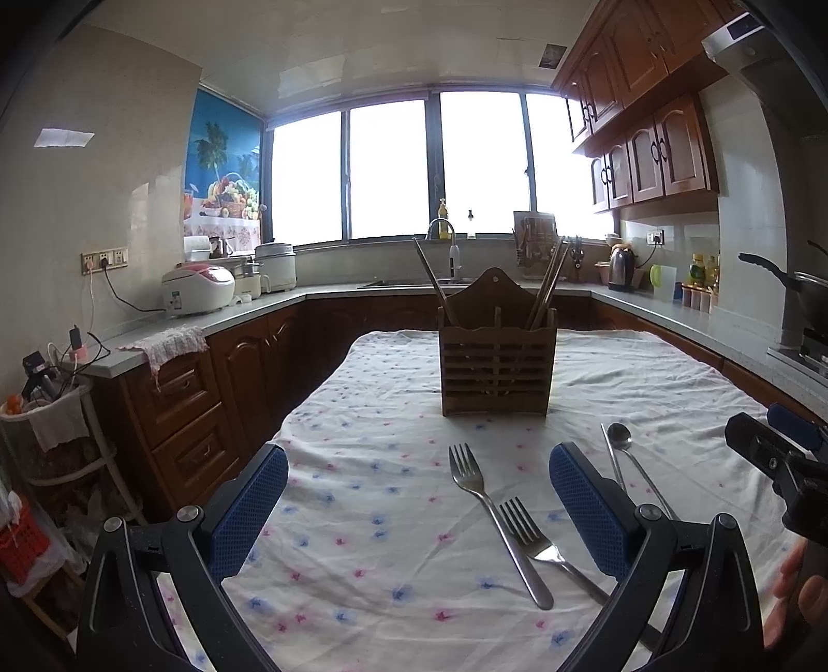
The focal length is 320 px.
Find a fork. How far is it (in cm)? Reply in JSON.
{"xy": [467, 474], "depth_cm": 27.8}
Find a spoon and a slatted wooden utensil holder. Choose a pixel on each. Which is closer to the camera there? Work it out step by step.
Spoon: at (619, 439), depth: about 29.4 cm
Slatted wooden utensil holder: at (496, 365), depth: about 37.1 cm
Compare the depths: 29.4 < 37.1
Closer: spoon
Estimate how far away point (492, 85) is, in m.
1.59
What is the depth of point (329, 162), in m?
1.94
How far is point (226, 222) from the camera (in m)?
1.65
